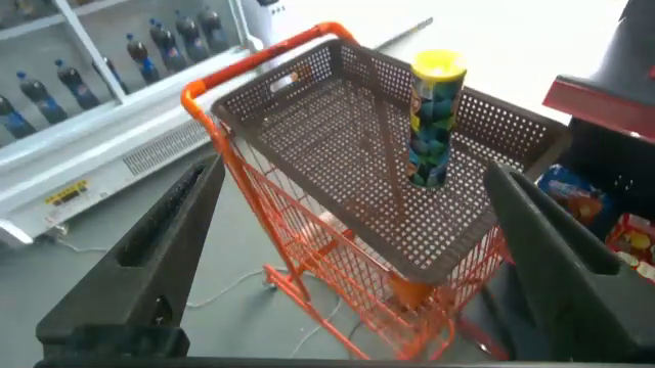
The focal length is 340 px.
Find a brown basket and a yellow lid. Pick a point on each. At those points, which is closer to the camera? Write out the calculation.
Brown basket: at (319, 112), depth ~ 69.4 cm
Yellow lid: at (437, 66), depth ~ 40.7 cm
Comparison: 40.7 < 69.4
Closer: yellow lid
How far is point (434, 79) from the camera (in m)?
0.400
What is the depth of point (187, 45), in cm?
139.1
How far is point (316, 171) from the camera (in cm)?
60.5
